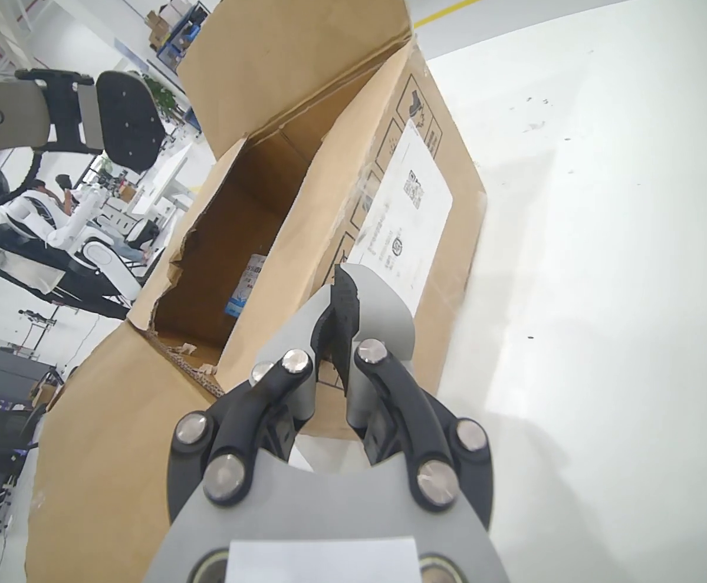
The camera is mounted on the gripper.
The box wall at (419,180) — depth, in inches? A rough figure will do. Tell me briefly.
The box wall at (419,180) lies at roughly 7 inches from the camera.

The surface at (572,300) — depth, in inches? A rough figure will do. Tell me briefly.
The surface at (572,300) lies at roughly 8 inches from the camera.

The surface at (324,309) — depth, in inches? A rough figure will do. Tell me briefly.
The surface at (324,309) lies at roughly 4 inches from the camera.

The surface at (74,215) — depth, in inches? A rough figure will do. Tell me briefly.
The surface at (74,215) lies at roughly 57 inches from the camera.

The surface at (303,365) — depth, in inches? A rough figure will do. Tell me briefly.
The surface at (303,365) lies at roughly 3 inches from the camera.

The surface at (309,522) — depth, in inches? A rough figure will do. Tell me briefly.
The surface at (309,522) lies at roughly 2 inches from the camera.

